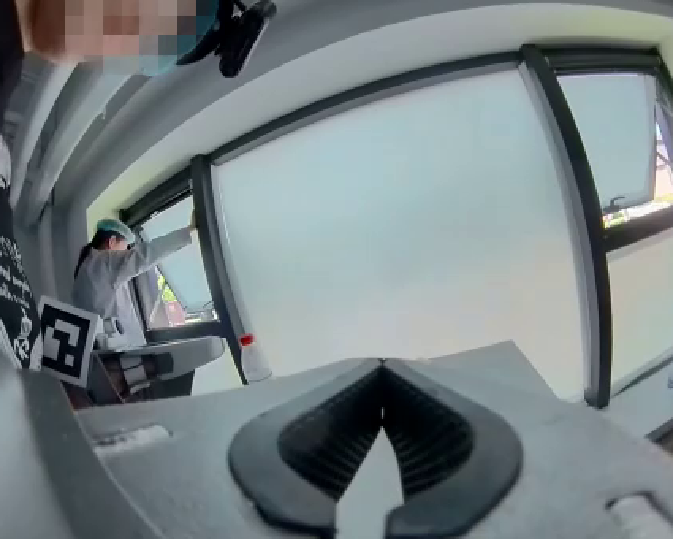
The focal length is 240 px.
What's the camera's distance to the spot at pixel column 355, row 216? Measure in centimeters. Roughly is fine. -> about 99 centimeters
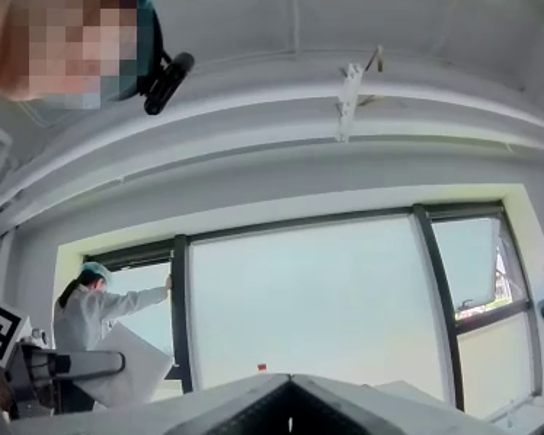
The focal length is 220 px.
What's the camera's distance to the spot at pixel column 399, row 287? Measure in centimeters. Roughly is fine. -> about 126 centimeters
